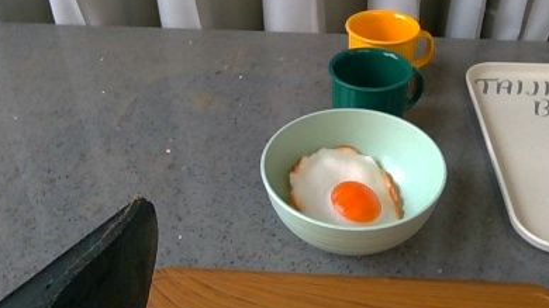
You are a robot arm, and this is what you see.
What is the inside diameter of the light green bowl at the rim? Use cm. roughly 12.4 cm
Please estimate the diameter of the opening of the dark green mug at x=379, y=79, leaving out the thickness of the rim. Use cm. roughly 6.7 cm
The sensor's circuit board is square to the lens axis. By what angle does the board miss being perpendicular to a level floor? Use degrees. roughly 37 degrees
